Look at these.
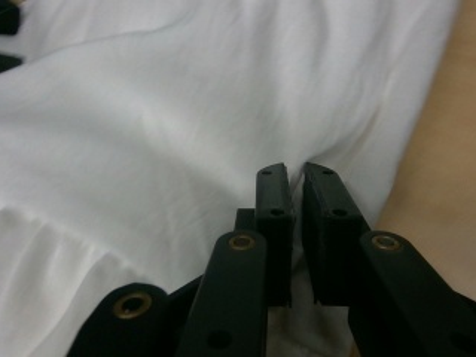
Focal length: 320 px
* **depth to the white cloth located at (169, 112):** 133 mm
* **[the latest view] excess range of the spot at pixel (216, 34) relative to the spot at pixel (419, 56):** 29 mm
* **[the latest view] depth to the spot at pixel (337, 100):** 112 mm
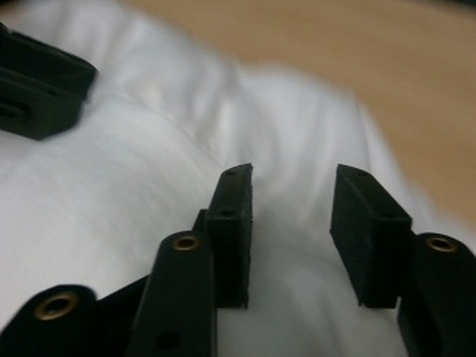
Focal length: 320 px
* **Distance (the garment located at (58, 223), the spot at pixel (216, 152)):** 108 mm
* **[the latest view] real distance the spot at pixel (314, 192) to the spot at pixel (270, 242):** 44 mm
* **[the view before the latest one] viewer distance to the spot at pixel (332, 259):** 73 mm
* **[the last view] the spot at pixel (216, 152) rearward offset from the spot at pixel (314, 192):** 33 mm
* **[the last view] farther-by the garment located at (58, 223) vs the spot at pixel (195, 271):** 140 mm
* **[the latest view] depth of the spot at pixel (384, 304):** 81 mm
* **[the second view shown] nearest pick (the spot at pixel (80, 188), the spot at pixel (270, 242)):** The spot at pixel (270, 242)
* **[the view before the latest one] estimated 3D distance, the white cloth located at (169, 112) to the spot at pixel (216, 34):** 44 mm
